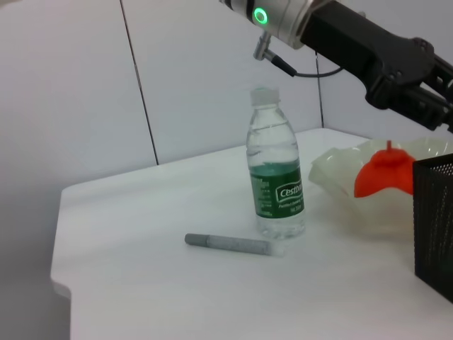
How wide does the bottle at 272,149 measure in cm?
Roughly 5.7 cm.
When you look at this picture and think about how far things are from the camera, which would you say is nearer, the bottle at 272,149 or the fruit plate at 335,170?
Closer: the bottle
